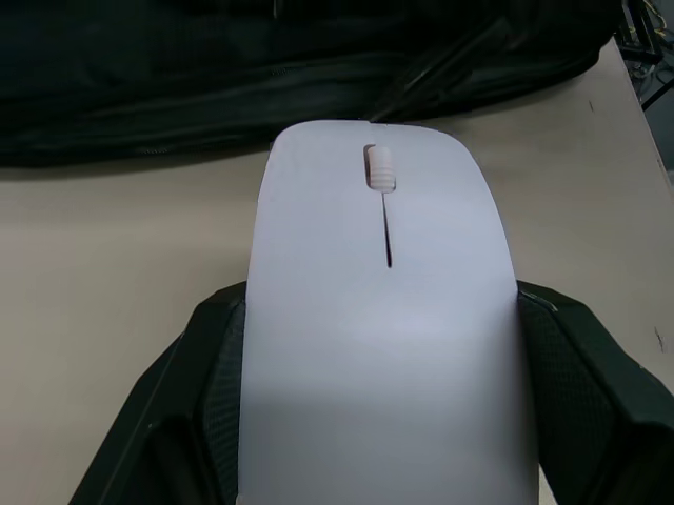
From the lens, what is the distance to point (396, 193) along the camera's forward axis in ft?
0.30

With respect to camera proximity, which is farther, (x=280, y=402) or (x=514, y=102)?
(x=514, y=102)

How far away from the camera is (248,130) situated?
19.9cm

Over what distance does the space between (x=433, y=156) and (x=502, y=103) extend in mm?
170

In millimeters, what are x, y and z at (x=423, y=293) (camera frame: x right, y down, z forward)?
(17, 8, 78)

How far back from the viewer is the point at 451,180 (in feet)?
0.31

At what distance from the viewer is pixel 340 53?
7.87 inches

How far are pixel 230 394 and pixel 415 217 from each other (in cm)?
4.9

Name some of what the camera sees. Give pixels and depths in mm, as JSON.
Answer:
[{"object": "mouse", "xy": [384, 263], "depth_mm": 80}]

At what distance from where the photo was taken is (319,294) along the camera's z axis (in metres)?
0.08

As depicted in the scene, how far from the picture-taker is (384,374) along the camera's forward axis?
2.82 inches

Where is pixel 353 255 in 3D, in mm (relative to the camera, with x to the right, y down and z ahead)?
(3, 1, 81)

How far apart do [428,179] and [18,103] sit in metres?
0.19

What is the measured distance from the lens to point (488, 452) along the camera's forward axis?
0.230 ft

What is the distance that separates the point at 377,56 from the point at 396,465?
0.616ft

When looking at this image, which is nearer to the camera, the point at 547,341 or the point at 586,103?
the point at 547,341

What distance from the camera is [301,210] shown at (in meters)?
0.09
